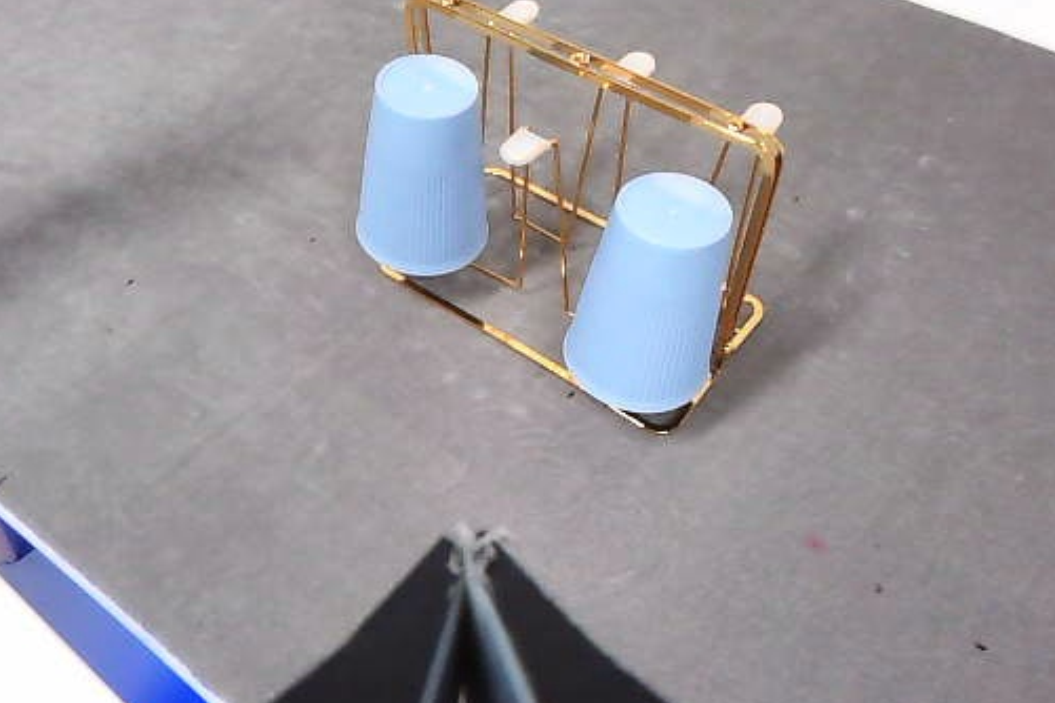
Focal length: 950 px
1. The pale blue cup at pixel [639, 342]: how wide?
6.6 centimetres.
